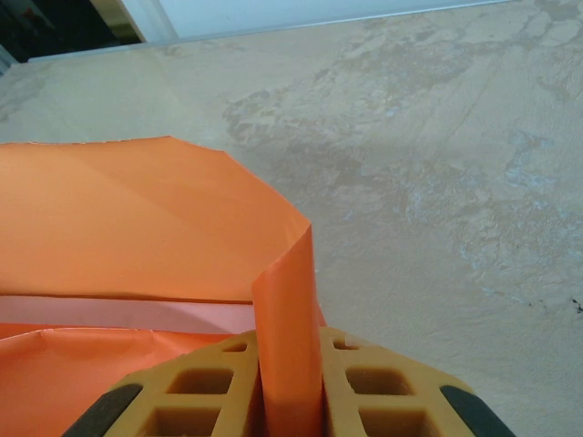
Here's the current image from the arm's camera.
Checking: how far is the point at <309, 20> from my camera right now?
Approximately 0.507 m
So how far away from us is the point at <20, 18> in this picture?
Approximately 2.297 m
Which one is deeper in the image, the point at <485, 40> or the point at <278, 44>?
The point at <278, 44>
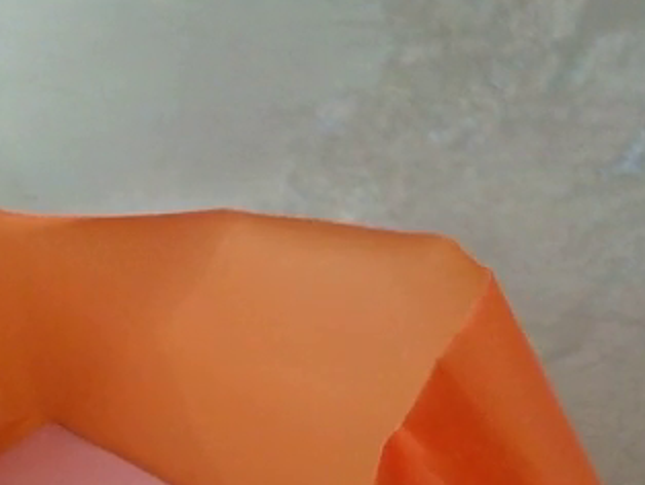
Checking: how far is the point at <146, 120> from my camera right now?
Approximately 0.331 m
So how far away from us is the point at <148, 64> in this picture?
Approximately 0.336 m
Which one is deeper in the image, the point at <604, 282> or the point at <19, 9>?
The point at <19, 9>
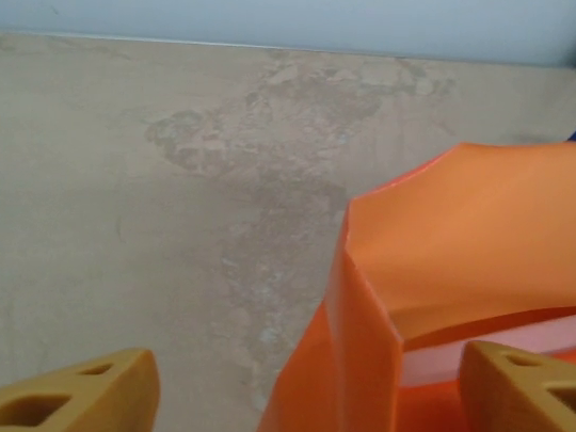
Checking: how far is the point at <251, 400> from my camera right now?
Approximately 0.234 m
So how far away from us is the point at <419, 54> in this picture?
Approximately 0.627 m
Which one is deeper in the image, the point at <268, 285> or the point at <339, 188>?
The point at <339, 188>
